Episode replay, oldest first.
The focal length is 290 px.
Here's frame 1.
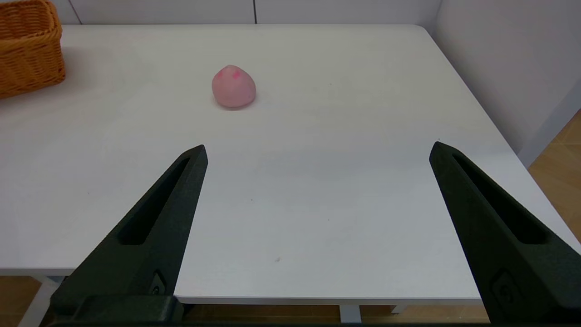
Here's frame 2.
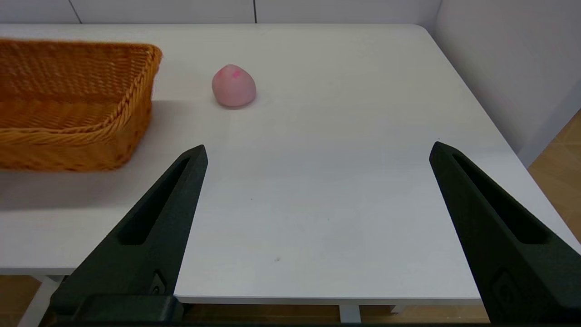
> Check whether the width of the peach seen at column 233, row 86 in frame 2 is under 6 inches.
yes
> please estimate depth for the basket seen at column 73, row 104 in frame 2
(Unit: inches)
16.9
